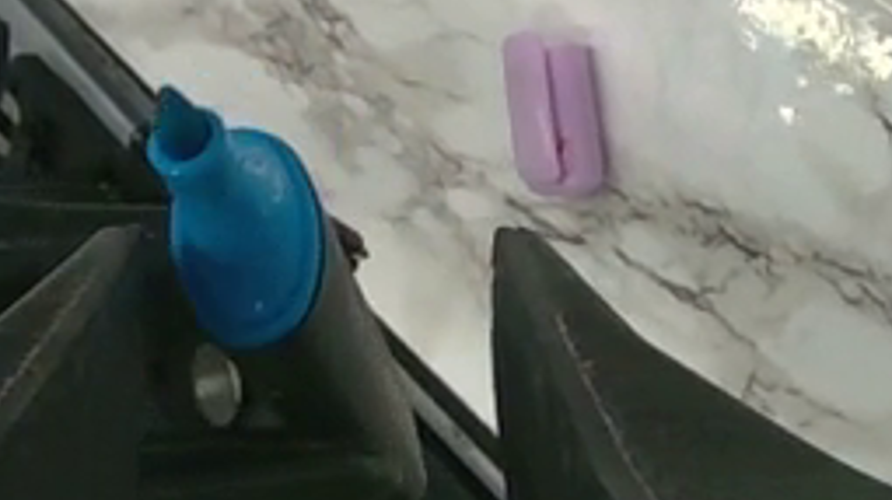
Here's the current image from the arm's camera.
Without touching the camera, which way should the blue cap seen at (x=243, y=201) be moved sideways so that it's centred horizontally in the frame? right
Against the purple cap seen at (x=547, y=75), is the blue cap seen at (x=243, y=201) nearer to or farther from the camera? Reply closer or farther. closer
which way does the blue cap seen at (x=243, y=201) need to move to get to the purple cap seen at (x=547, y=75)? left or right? right
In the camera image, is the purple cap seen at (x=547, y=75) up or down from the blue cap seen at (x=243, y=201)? up
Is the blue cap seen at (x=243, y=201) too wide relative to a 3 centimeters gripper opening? no
